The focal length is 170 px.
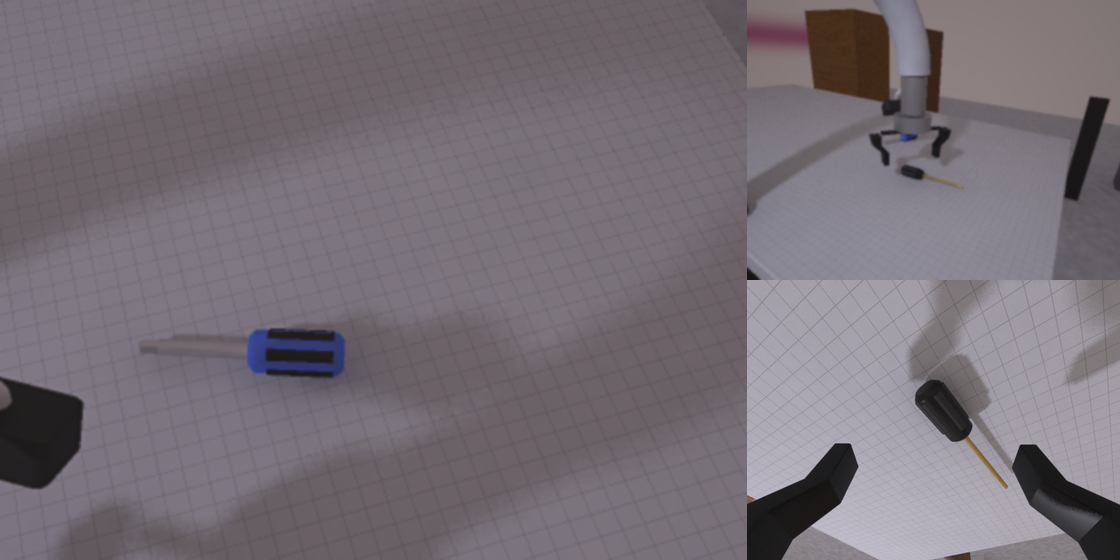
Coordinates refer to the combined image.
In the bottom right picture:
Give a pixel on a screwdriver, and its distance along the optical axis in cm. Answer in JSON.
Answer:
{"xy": [948, 417], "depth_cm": 11.4}

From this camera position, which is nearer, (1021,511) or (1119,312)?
(1119,312)

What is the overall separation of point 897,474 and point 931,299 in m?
0.157

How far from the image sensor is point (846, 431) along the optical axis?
151mm

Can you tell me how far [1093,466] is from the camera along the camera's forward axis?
16.9cm

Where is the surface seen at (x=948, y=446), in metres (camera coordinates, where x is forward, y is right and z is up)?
(0.158, 0.014, -0.024)

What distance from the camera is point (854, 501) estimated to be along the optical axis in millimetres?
215

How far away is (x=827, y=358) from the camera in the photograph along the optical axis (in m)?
0.116

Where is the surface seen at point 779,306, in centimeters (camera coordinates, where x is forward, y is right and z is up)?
(10.0, -8.9, 6.6)

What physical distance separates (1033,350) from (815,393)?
157mm

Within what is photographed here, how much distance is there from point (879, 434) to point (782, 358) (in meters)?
0.085

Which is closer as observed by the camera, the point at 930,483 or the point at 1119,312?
the point at 1119,312

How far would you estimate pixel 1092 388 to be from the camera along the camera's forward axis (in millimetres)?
123

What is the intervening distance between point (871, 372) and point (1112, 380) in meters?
0.167

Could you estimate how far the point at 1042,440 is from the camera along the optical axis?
15.1cm

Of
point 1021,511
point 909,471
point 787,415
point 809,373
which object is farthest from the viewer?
point 1021,511

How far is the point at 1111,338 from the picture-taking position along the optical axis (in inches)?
4.14

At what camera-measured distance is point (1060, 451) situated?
0.521 ft
